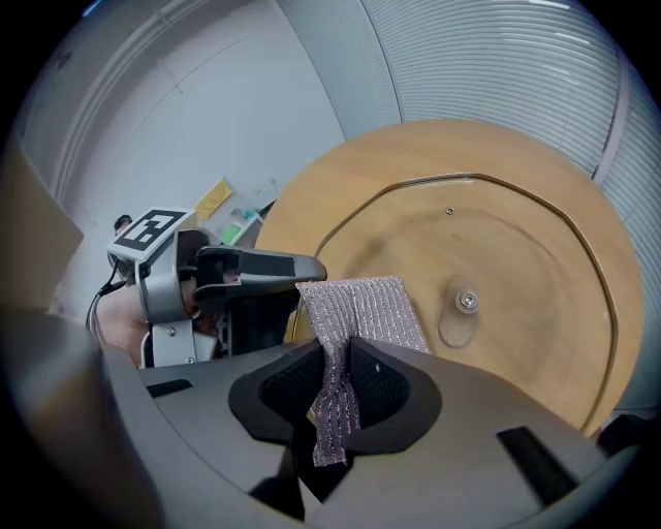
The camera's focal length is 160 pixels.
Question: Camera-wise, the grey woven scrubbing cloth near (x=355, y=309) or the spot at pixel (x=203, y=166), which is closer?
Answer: the grey woven scrubbing cloth near (x=355, y=309)

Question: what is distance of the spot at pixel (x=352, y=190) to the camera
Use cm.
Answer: about 32.9 cm

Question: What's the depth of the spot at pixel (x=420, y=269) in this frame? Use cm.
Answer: about 18.1 cm

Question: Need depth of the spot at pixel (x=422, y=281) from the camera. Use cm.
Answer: about 17.3 cm

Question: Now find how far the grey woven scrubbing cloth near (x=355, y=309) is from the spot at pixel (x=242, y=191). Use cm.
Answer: about 231.7 cm

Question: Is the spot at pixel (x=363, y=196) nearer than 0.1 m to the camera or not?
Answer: no

